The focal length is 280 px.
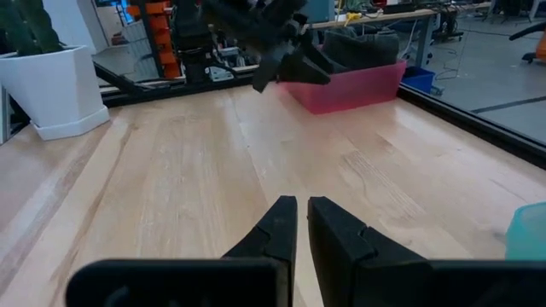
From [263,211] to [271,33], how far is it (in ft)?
0.769

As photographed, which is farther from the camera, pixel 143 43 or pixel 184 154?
pixel 143 43

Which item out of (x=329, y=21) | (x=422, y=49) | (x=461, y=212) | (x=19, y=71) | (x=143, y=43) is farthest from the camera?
(x=422, y=49)

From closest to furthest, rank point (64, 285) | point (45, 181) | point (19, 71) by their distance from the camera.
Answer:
point (64, 285)
point (45, 181)
point (19, 71)

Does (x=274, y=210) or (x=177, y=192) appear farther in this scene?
(x=177, y=192)

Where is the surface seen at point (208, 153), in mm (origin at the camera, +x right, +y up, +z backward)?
(-95, 5, -403)

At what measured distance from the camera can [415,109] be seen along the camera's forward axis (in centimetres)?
47.1

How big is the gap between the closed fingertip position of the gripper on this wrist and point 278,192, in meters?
0.205

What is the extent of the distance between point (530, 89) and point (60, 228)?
352.9 centimetres

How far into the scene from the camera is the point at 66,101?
46.0cm

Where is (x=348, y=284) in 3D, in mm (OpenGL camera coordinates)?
(17, -30, -65)

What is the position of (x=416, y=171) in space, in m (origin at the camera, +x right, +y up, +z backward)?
(0.166, -0.018, -0.324)

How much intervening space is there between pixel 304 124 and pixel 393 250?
403mm

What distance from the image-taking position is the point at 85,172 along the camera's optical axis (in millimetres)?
383

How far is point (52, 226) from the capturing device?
0.294 m

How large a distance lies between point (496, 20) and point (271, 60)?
18.100ft

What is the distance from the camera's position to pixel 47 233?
0.936ft

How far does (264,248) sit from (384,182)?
27.9cm

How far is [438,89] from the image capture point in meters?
2.747

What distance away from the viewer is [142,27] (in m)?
2.264

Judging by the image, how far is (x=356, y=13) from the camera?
86.92 inches

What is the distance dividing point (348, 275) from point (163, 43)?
252.7 cm

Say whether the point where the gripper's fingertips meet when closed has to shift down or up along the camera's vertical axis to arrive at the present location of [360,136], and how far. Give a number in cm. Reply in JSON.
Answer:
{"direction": "up", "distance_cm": 4.8}

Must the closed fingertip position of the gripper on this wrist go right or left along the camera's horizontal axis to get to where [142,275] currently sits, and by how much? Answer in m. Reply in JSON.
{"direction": "left", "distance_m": 0.028}

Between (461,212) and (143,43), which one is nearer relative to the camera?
(461,212)

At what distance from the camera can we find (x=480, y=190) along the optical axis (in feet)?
0.945

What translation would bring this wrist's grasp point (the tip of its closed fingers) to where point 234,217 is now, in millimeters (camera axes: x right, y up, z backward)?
(-51, -43, -175)
